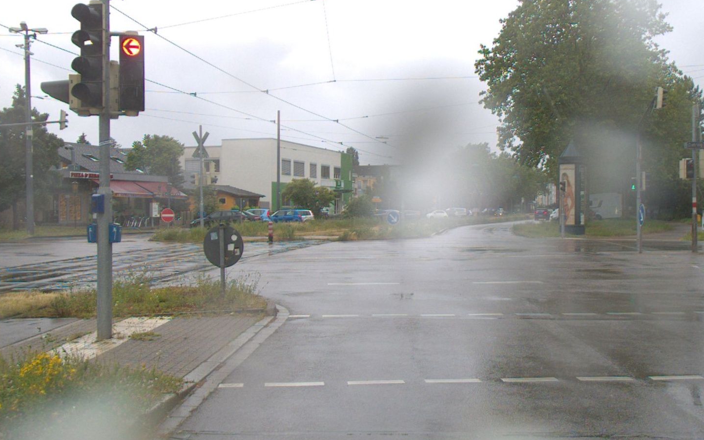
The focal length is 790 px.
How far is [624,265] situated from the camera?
63.0 feet

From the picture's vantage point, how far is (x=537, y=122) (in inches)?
1918

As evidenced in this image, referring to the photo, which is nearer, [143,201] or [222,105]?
[222,105]

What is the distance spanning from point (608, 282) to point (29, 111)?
35770 mm

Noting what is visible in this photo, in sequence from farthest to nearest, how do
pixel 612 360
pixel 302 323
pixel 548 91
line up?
pixel 548 91 → pixel 302 323 → pixel 612 360

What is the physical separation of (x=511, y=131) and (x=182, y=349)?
50.8m

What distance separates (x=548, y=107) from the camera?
5184 cm

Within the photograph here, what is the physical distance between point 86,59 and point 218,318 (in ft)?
11.8

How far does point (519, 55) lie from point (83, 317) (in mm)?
42374

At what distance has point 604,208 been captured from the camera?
77.8 meters

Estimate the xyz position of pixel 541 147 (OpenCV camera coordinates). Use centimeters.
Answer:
(1453, -532, 5960)

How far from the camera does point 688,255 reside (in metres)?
22.2

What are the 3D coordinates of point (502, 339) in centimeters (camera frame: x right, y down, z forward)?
(175, 132, 910)

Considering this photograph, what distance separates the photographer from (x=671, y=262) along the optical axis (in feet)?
64.5

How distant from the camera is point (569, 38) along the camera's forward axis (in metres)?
49.8

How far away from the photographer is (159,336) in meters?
9.00

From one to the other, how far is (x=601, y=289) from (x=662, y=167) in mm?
48255

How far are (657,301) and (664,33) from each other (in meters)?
42.8

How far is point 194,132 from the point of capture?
127 feet

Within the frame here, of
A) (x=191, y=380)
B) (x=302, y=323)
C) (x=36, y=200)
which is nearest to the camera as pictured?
(x=191, y=380)

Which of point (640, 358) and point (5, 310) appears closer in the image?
point (640, 358)

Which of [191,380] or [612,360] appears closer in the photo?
[191,380]

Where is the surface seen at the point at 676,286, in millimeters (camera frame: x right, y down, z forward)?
(6287, 1219, 14989)
